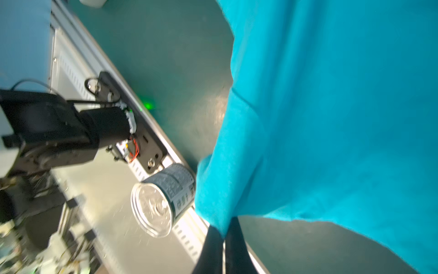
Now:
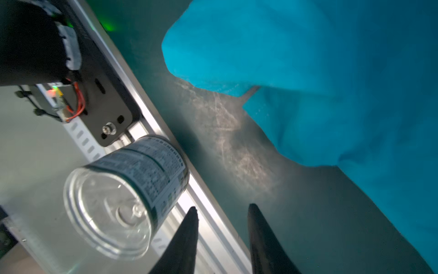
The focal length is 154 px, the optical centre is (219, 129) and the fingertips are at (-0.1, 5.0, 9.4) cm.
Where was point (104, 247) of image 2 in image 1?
[150, 231]
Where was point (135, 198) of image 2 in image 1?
[163, 197]
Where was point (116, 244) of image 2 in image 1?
[156, 229]
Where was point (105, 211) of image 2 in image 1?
[150, 208]
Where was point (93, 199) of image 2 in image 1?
[144, 202]
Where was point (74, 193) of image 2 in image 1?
[135, 198]
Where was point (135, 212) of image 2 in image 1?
[163, 205]
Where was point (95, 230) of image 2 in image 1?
[145, 221]
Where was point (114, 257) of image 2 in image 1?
[155, 236]
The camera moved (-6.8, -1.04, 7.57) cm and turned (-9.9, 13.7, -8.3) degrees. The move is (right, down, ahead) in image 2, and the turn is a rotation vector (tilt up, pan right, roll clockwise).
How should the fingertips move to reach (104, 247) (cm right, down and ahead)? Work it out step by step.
Same point in image 1: (150, 231)
Lens distortion: small
Without the rotation = (150, 231) rotated by (9.9, -13.7, 8.3) degrees = (95, 195)
Parallax in y = 195 - 247 = -52 px
Pixels from centre = 195 - 129 = 66 px
Depth = (focal length · move down - pixels from centre · move ahead) / parallax = (154 · (-1.04) - 66 · 7.57) / (-52) = (-160.16 - 499.62) / (-52) = -659.78 / (-52) = 12.7 cm
Right of the camera ≈ -9.6 cm
Down from the camera ≈ 9.2 cm
Offset = (right, down, depth) - fingertips = (-9.6, 9.2, 12.7) - (-0.1, 5.0, 9.4) = (-9.5, 4.2, 3.3) cm
If I closed now, would that point be between the fingertips? no
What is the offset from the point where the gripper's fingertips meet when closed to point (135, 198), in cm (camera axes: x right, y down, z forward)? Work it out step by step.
Same point in image 1: (163, 197)
Lens distortion: small, but non-square pixels can throw off triangulation
Depth by eye ≈ 10.4 cm
Right of the camera ≈ -5.7 cm
Down from the camera ≈ 4.4 cm
Offset = (right, down, depth) - fingertips = (-5.7, 4.4, 10.4) - (-0.1, 5.0, 9.4) = (-5.6, -0.6, 1.0) cm
If I closed now, would that point be between the fingertips? no
